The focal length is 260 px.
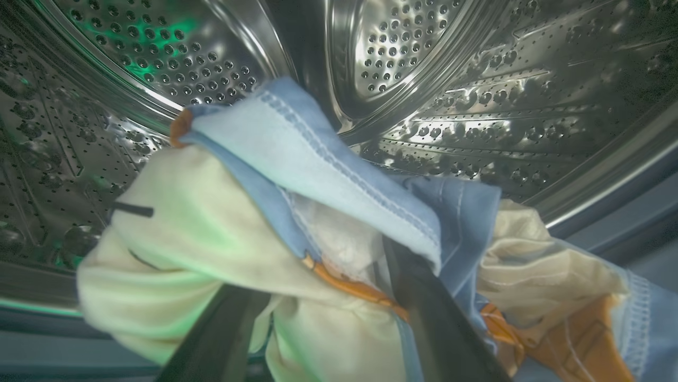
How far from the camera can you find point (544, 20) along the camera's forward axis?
226 millimetres

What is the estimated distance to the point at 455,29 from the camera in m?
0.277

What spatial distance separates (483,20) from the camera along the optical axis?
26.4 centimetres

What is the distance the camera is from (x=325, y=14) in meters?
0.257

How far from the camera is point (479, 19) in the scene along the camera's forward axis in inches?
10.45

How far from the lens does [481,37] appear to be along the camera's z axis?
10.67 inches

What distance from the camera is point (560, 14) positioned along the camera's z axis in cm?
21.5

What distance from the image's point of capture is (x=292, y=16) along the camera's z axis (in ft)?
0.840
